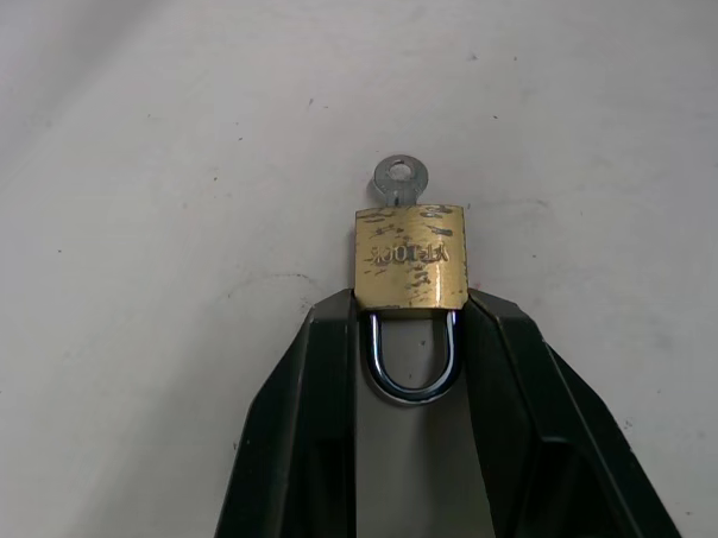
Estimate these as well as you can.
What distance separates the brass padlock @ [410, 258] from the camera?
The estimated depth of the brass padlock @ [410, 258] from the camera is 9.2 cm.
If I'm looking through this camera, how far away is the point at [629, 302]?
The depth of the point at [629, 302] is 10.1 cm.
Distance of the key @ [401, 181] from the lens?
The key @ [401, 181] is at a depth of 10.4 cm.
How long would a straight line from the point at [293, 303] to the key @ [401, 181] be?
From the point at [293, 303] to the key @ [401, 181] it is 3.7 cm.
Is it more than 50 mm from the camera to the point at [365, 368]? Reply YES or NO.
YES
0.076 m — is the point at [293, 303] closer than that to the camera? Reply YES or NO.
NO
